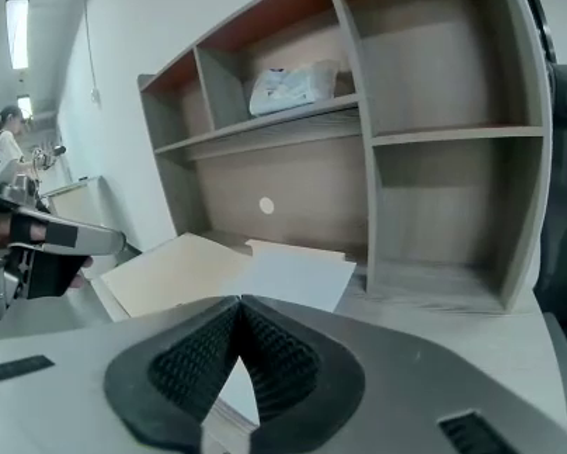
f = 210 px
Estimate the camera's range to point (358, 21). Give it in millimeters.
289mm

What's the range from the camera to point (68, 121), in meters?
1.730m

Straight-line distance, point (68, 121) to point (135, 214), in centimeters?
234.3cm

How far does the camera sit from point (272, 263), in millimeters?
454mm

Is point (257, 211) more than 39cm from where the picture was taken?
yes

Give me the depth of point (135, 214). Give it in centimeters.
125.2cm

